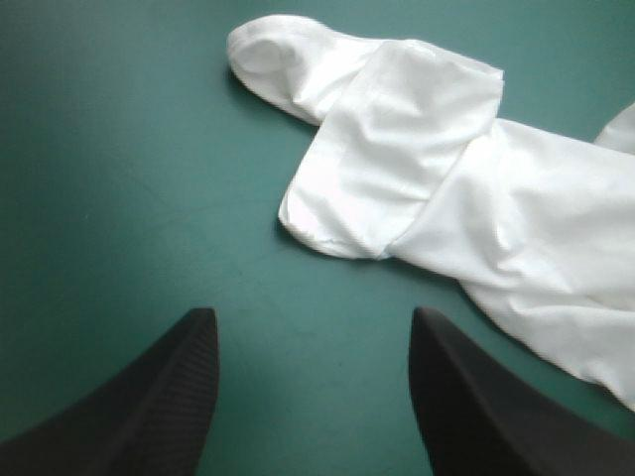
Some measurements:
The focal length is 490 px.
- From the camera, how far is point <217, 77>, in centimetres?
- Close to 35.2 centimetres.
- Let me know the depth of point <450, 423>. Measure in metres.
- About 0.091 metres from the camera.
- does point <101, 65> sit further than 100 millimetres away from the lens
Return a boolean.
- True
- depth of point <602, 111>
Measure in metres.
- That's 0.402 metres.
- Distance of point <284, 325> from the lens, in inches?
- Somewhere near 11.8 inches.
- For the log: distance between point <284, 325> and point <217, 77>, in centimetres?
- About 18.2 centimetres apart.
